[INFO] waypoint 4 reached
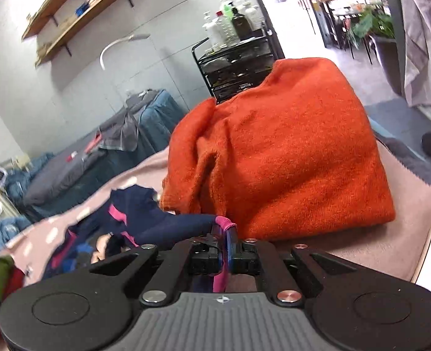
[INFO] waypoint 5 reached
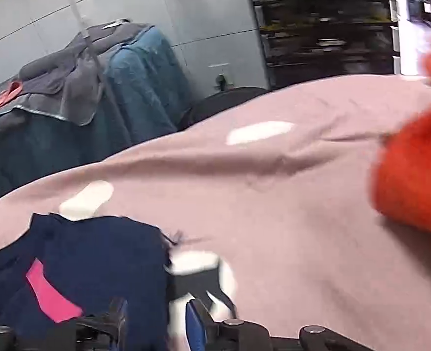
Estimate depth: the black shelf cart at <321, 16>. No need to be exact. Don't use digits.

Thirty inches

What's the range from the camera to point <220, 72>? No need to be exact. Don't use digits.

Fifty-three inches

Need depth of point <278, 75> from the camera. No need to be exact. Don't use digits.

Thirty-four inches

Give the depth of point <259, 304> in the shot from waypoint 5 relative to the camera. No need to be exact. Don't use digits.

Eight inches

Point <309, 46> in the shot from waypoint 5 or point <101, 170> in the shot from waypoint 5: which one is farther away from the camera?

Point <309, 46> in the shot from waypoint 5

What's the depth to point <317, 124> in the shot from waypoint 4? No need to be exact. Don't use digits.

Seven inches

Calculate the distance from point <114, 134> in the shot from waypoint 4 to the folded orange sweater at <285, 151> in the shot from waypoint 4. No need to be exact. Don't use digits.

Forty inches

